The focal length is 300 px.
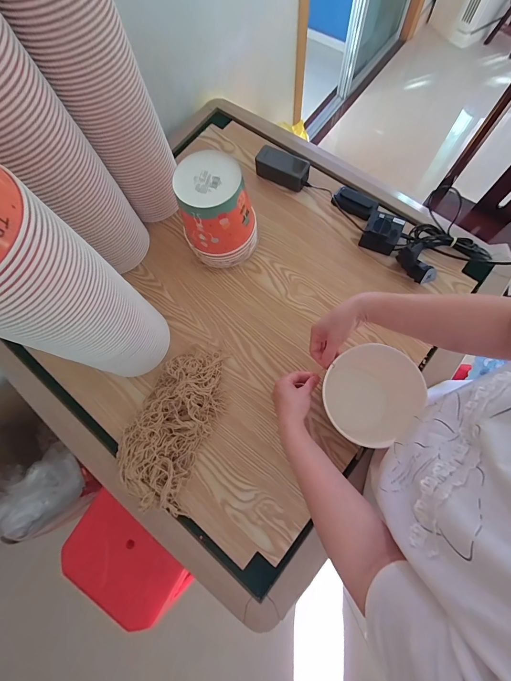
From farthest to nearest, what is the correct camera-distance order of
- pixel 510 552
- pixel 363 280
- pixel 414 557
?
pixel 363 280 > pixel 414 557 > pixel 510 552

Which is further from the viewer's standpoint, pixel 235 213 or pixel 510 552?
pixel 235 213

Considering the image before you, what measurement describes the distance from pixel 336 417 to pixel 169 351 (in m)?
0.386

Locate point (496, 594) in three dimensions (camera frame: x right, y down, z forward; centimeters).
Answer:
(15.1, 15.9, 18.5)

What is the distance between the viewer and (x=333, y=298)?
0.668 metres

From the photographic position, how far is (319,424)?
0.600 m

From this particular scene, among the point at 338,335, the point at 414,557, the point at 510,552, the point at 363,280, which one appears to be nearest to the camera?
the point at 510,552

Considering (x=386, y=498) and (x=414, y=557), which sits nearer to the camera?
(x=414, y=557)

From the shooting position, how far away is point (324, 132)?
191.7cm

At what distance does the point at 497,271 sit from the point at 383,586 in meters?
0.695

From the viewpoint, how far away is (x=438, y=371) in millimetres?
619

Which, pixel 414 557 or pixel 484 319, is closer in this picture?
pixel 414 557

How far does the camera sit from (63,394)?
64.1 centimetres

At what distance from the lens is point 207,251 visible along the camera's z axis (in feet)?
2.143

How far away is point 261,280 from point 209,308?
0.139m

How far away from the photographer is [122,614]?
68.5 cm

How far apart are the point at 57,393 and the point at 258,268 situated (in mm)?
525

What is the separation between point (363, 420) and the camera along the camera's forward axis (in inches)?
23.70

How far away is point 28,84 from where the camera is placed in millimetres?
393

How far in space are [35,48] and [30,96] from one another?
6.9 cm

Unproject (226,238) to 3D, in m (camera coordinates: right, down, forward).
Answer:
(-0.060, -0.212, 0.617)

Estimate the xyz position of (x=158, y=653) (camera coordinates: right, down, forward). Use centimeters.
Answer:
(-45.8, 148.3, 140.5)

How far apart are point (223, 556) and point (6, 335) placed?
51.4 cm
